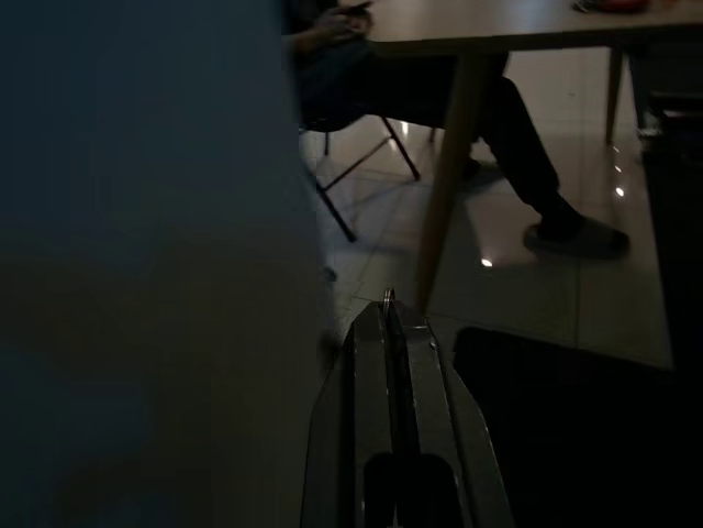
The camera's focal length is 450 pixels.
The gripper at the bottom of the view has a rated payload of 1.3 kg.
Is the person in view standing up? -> No, they are seated
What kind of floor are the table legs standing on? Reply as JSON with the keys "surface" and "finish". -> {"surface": "light tiled floor", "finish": "shiny"}
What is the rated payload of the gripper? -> The gripper's rated payload is 1.3 kg.
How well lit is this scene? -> Dimly lit, very dark
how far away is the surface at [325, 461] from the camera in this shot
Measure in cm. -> around 6.6cm
